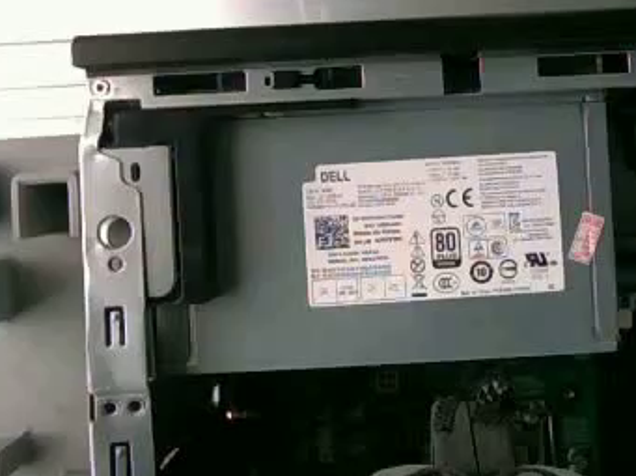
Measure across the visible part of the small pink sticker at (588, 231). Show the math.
Physical size ≈ 1.5 cm
Endpoints: (579, 261), (595, 213)
Size in the image = √((595 - 579)² + (261 - 213)²) = 51 px
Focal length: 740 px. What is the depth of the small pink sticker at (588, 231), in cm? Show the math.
Depth = focal length · physical size / size in the image = 740 · 1.5 / 51 = 21.8 cm
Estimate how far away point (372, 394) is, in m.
0.360
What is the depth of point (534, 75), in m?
0.216
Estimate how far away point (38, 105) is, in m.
0.379
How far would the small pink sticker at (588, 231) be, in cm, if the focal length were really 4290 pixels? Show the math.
Depth = focal length · physical size / size in the image = 4290 · 1.5 / 51 = 126.2 cm
